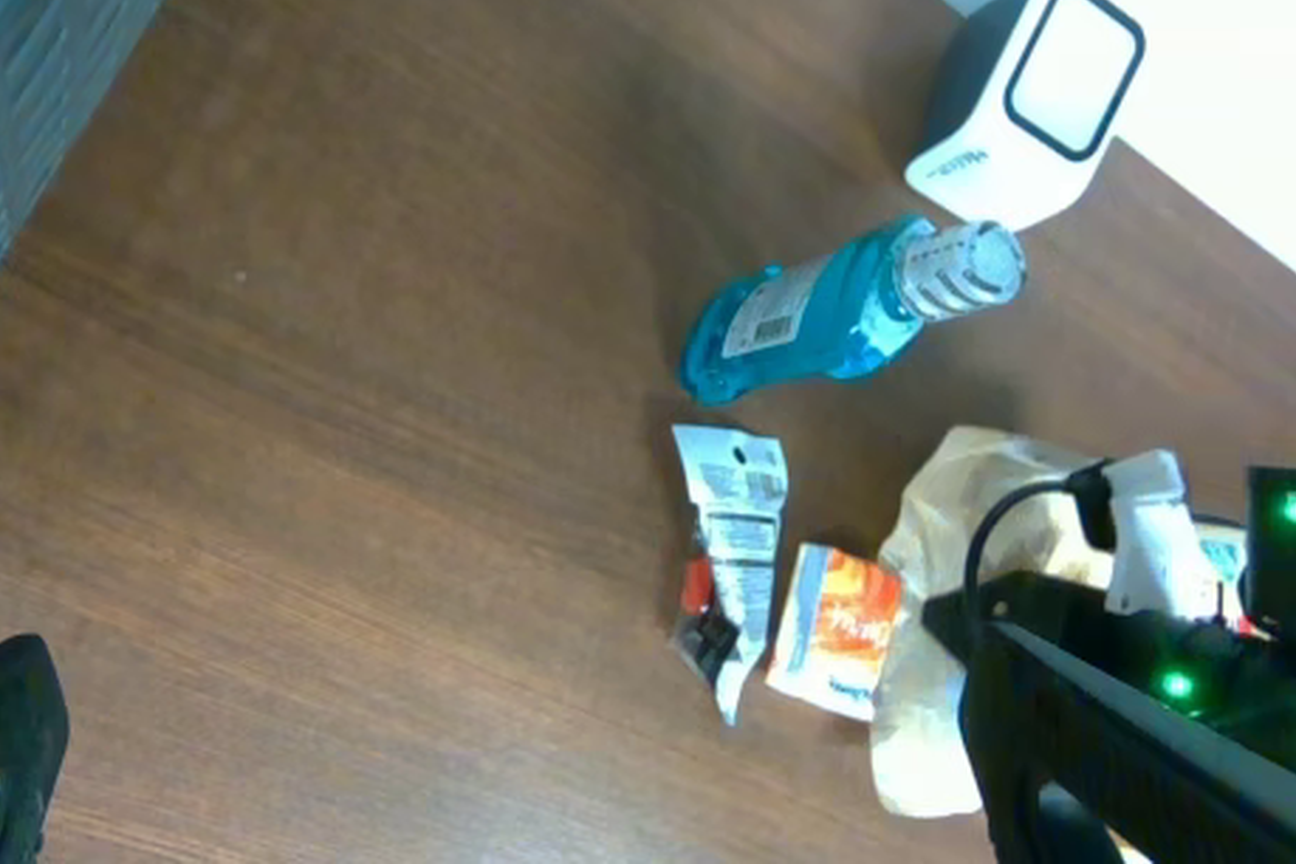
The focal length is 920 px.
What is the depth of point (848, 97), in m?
0.542
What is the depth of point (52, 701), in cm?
9.5
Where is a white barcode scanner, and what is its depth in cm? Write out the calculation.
Position in the image: (1046, 49)
Edge pixels: (943, 59), (1108, 141)
Size in the image = sqrt((1108 - 943)^2 + (141 - 59)^2) = 184 px
True size ≈ 10.4 cm
Distance from the camera = focal length * true size / size in the image = 920 * 10.4 / 184 = 52.0 cm
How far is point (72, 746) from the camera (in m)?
0.347
